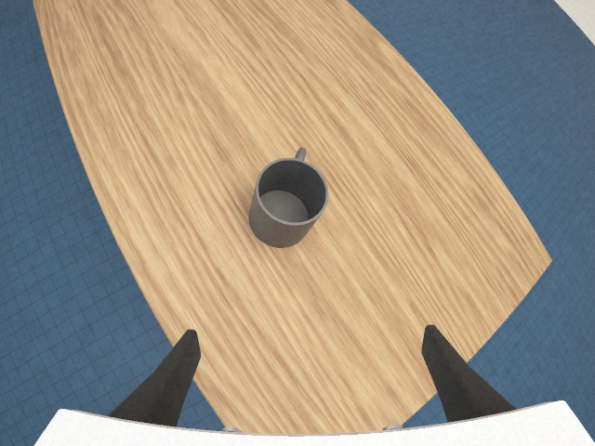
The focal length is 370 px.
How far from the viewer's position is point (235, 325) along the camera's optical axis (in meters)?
0.419

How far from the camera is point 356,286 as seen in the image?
1.536 ft

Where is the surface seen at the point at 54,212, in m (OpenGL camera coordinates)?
(-0.887, 0.039, -1.138)

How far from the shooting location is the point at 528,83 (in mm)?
2044

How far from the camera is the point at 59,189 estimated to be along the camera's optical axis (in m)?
1.169

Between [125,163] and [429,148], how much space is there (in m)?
0.473

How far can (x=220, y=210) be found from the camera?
0.465 m

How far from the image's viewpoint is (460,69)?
6.169ft

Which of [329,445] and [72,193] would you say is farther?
[72,193]

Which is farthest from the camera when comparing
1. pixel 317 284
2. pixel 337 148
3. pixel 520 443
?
pixel 337 148

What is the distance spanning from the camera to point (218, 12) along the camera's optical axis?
59.2 centimetres

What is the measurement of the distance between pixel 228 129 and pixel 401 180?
0.268m

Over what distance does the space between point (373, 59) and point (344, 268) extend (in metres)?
0.403

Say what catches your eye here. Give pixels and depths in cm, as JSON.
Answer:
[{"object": "mug", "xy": [287, 201], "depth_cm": 48.5}]

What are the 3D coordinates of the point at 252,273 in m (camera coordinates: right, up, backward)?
(-0.055, -0.062, -0.446)

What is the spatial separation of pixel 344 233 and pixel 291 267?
8.8 centimetres

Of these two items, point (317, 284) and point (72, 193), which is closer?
point (317, 284)

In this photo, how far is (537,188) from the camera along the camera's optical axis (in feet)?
5.566
